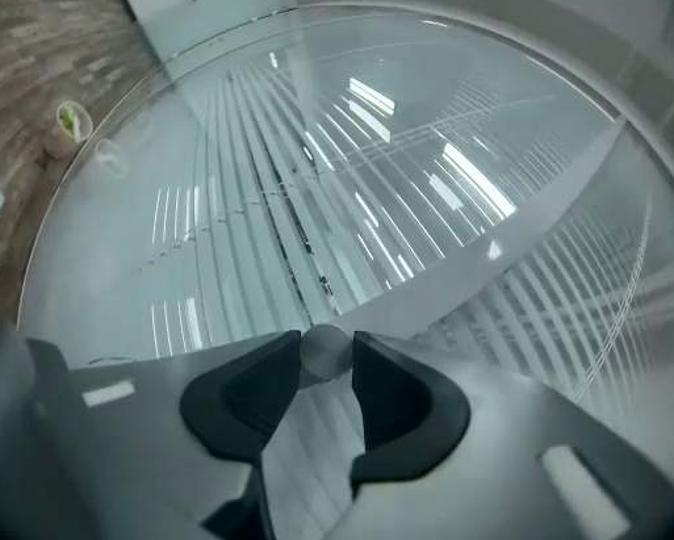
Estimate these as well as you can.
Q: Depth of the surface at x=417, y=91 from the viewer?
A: roughly 233 mm
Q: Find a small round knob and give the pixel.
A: x=323, y=352
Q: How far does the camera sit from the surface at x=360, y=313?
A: roughly 128 mm
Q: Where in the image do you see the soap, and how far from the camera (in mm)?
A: I can't tell, because I don't see any soap.
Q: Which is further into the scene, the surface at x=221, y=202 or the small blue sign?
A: There isn't a small blue sign in this view.
